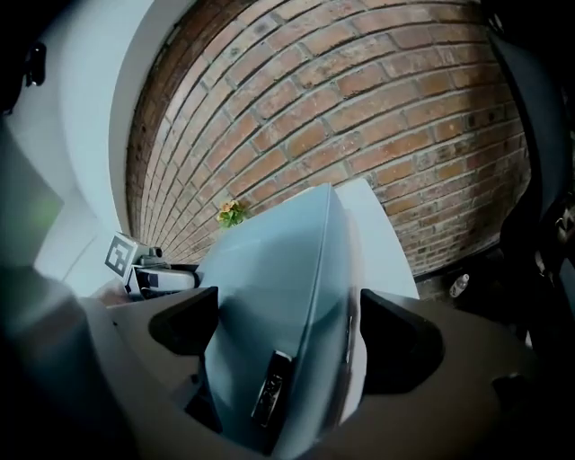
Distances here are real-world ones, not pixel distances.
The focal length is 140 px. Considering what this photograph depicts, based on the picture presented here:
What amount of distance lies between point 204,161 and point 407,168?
0.602 metres

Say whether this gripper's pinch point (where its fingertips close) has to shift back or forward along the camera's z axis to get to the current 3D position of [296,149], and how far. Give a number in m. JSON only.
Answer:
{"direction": "forward", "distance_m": 0.210}

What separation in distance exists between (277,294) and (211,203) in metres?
0.542

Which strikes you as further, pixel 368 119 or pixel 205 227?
pixel 205 227

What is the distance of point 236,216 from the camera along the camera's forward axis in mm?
413

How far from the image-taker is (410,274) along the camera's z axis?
0.399 feet

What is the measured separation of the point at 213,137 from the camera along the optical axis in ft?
1.074

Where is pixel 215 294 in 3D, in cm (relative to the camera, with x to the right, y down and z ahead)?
(-5.1, 4.9, 8.3)

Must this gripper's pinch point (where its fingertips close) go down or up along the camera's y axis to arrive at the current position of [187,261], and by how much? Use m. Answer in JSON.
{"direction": "down", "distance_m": 0.292}

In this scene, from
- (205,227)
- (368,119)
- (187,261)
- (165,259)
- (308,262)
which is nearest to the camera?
(308,262)

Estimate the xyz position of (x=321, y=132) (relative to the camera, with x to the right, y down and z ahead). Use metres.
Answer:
(0.079, -0.215, 0.277)

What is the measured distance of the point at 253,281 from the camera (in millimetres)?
94

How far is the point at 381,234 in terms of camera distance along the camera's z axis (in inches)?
7.21

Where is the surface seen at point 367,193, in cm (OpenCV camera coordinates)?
(17.4, -6.7, 26.5)

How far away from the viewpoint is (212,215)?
0.552 meters

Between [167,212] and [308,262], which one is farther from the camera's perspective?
[167,212]

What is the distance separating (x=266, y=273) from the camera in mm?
93

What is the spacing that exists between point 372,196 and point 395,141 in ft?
0.533

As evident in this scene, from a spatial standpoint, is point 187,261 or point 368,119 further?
point 187,261

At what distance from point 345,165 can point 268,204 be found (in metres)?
0.265

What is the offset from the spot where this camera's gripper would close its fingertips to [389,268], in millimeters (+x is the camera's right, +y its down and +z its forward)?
(135, 2, 37)

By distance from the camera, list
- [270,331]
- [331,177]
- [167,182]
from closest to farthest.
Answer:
[270,331] < [331,177] < [167,182]

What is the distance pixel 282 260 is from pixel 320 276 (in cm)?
3.1

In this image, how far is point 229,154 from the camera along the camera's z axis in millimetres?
357

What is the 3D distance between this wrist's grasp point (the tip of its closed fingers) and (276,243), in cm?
3.8

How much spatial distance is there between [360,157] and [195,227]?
78.9 cm

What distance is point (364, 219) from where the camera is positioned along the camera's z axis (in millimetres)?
223
